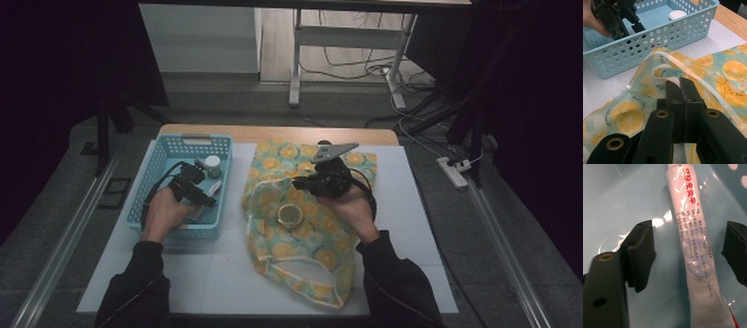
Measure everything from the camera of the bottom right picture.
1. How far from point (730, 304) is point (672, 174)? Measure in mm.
As the crow flies, point (672, 174) to point (730, 304) is 101 mm.
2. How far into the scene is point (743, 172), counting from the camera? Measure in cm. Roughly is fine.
The z-distance from the camera to point (743, 172) is 9 cm.
